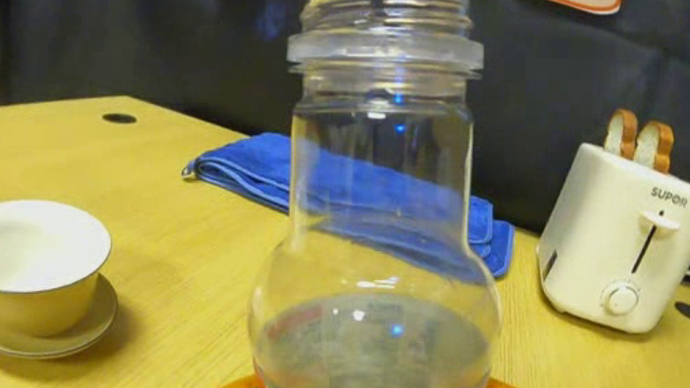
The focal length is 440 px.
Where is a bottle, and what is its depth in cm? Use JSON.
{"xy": [376, 303], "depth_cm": 8.8}
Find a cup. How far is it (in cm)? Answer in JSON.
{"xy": [29, 245], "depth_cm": 18.8}
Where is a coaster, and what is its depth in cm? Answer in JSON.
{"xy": [41, 347], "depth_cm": 15.4}
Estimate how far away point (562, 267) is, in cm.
35.9
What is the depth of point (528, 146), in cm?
55.3
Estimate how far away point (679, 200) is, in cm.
29.4
